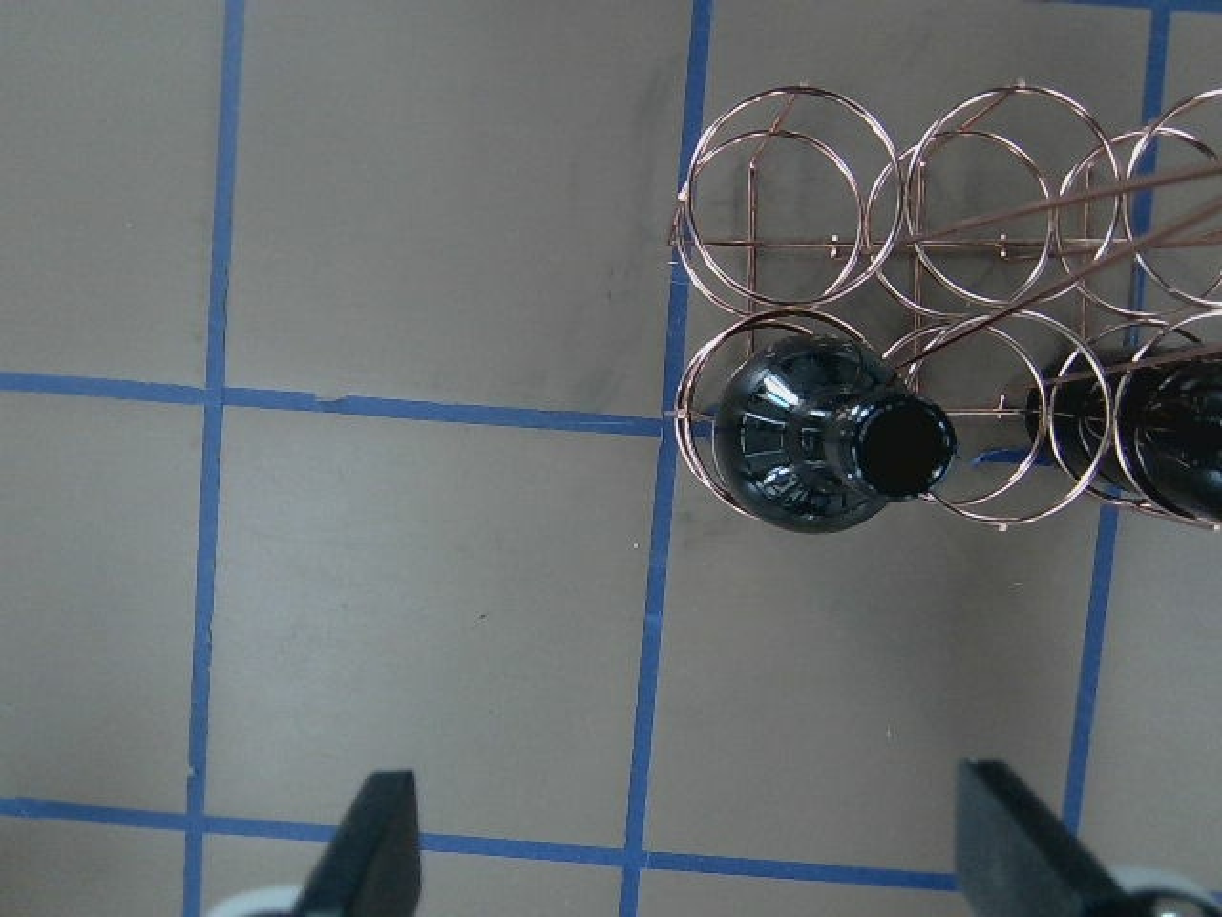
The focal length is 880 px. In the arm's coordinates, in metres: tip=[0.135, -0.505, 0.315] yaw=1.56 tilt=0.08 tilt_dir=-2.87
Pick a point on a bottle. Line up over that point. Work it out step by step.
Bottle: at (825, 438)
Going straight down, the gripper lands at: (652, 555)
Gap right in the picture ≈ 0.046 m
Gap up in the picture ≈ 0.063 m
Picture right, in the arm's axes = (cos(yaw), sin(yaw)) = (cos(1.56), sin(1.56)) = (0.011, 1.000)
Picture up, in the arm's axes = (-sin(yaw), cos(yaw)) = (-1.000, 0.011)
Move = gap right · picture right + gap up · picture up = 0.046 · (0.011, 1.000) + 0.063 · (-1.000, 0.011) = (-0.062, 0.047) m
New position = tip + move = (0.135, -0.505) + (-0.062, 0.047) = (0.073, -0.458) m
Distance to move = √((-0.062)² + 0.047²) = 0.078 m
Lined up already (within 0.02 m)? 0.078 ≥ 0.02, so no
